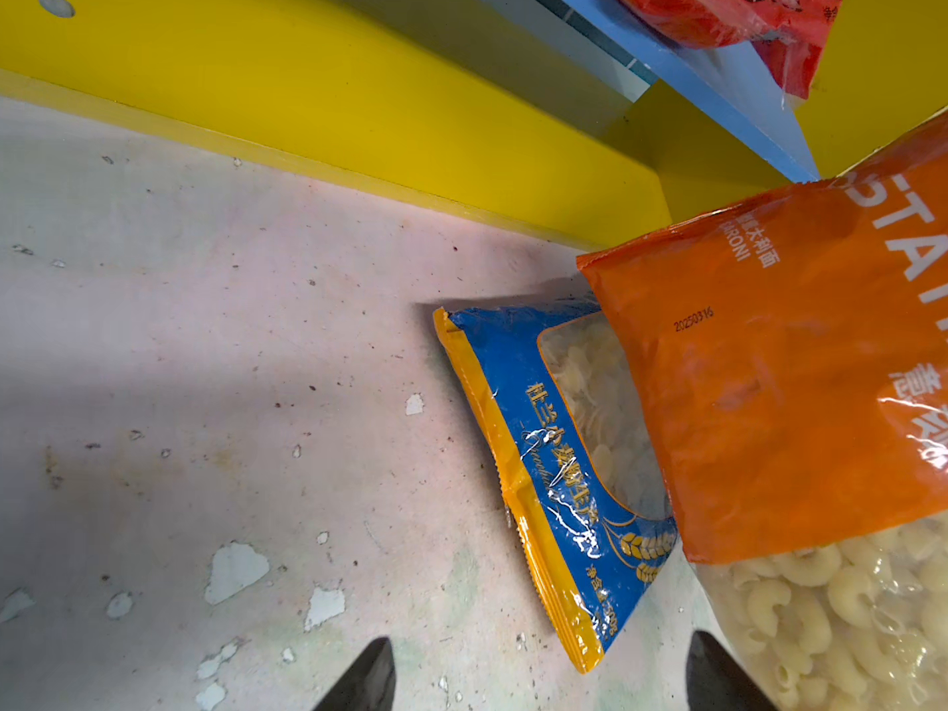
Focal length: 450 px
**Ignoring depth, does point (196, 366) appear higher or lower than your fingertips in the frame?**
Higher

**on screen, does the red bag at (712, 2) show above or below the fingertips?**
Above

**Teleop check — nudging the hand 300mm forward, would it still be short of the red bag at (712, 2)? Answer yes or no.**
No

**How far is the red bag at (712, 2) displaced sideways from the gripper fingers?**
2.8in right

